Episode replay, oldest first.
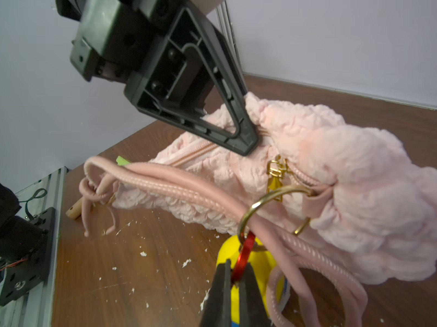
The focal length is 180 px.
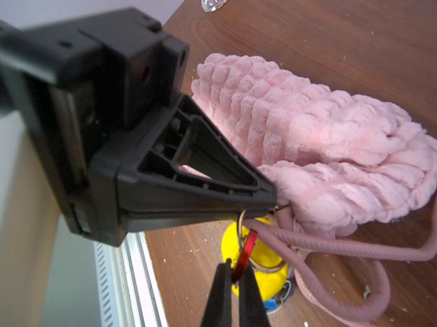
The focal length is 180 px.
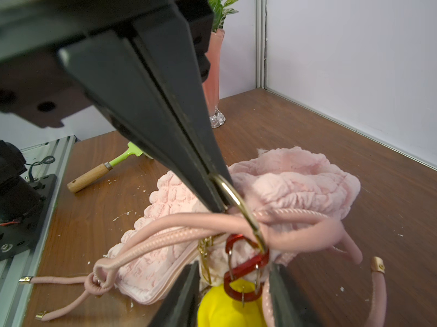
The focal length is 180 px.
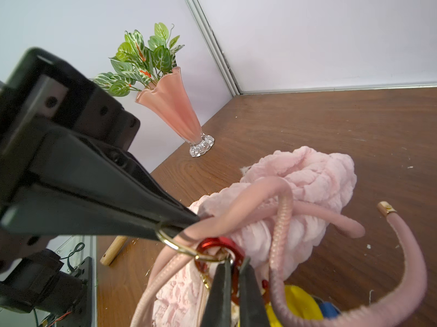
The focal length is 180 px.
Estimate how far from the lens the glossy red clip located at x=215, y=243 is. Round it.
0.10 m
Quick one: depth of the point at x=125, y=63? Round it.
0.53 m
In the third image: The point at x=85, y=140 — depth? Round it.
0.65 m
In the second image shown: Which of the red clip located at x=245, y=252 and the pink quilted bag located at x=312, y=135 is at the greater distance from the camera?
The pink quilted bag
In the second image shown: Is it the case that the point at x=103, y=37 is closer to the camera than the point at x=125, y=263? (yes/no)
Yes
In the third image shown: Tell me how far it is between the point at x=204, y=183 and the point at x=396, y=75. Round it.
0.52 m
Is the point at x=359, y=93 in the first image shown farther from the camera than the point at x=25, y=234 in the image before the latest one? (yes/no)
Yes
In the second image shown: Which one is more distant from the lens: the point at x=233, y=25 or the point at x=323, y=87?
The point at x=233, y=25
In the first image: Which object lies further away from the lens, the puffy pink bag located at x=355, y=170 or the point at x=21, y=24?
The point at x=21, y=24
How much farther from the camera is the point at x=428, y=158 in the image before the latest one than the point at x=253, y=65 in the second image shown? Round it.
0.18 m
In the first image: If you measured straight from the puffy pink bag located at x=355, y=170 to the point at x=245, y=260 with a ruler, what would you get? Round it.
0.06 m
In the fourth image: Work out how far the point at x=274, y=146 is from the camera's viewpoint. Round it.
0.46 m
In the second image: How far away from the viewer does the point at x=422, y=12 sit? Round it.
0.22 m
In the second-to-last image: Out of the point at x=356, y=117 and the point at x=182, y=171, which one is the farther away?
The point at x=356, y=117
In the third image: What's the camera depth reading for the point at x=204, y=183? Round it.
0.09 m
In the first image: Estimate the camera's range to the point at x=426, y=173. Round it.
0.08 m
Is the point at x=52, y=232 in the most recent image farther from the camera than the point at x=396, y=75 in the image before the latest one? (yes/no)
No
